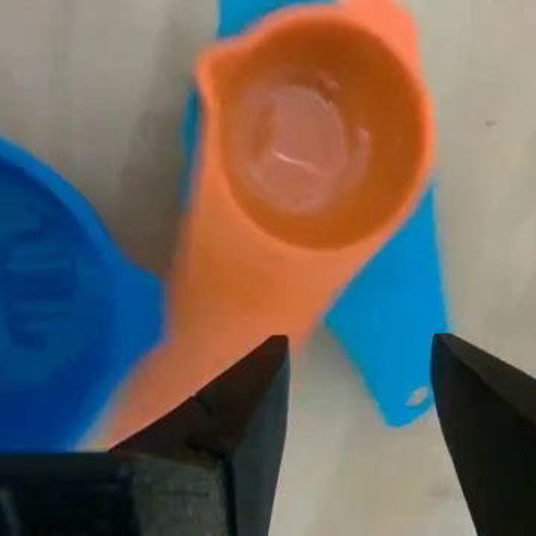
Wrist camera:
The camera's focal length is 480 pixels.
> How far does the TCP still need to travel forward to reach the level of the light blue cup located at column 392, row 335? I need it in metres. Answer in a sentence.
Along where the gripper points, the separation between its tips and the light blue cup located at column 392, row 335 is 0.060 metres.
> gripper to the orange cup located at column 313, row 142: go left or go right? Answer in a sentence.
From the hand's current position, the orange cup located at column 313, row 142 is to the left.
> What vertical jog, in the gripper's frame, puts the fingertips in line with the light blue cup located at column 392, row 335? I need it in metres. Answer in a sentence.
The up/down offset of the light blue cup located at column 392, row 335 from the tool axis, in gripper coordinates, is 0.027 metres down.
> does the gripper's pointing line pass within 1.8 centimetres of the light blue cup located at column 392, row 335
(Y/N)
N
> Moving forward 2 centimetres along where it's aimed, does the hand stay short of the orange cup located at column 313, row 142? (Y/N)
Y
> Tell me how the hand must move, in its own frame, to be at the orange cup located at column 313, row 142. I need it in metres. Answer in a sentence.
Using the gripper's own axes, the move from the fingertips to the orange cup located at column 313, row 142 is 0.010 metres left, 0.042 metres up and 0.047 metres forward.
